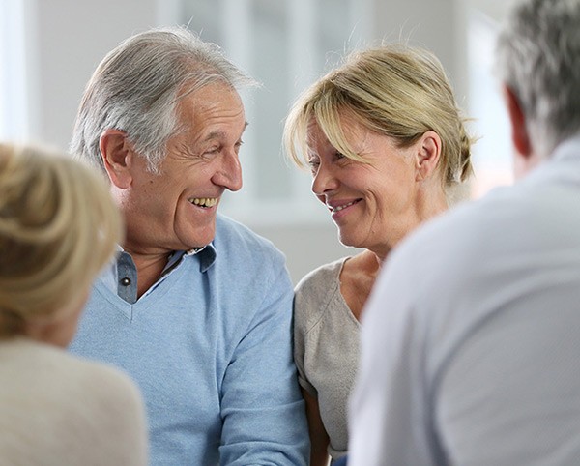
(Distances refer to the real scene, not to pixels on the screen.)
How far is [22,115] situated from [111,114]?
465 centimetres

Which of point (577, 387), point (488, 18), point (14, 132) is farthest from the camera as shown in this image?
point (488, 18)

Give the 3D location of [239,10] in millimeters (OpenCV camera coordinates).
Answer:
(-362, -1589, 7418)

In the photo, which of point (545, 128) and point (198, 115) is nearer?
point (545, 128)

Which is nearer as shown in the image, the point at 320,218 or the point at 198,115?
the point at 198,115

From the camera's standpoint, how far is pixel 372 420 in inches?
47.6

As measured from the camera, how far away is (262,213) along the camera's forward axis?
7.45 metres

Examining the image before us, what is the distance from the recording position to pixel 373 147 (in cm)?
228

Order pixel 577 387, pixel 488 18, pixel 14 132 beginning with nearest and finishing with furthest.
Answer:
pixel 577 387 < pixel 14 132 < pixel 488 18

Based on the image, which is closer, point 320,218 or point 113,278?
point 113,278

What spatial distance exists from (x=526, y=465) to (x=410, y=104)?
1.29 metres

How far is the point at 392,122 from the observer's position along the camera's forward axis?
2258 mm

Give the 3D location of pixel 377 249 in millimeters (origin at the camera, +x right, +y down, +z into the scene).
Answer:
(195, 38, 2314)

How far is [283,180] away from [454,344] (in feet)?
21.4

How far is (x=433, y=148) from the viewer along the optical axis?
2.30 metres

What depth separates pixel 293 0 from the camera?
24.7 feet

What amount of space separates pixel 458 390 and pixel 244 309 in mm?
1164

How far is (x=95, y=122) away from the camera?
2.28 meters

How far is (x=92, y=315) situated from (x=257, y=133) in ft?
17.9

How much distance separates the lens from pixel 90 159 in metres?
2.30

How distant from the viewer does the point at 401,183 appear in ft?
7.56

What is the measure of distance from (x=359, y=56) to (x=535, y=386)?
1386mm

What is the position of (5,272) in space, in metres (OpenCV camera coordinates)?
(-0.33, 0.05, 1.21)
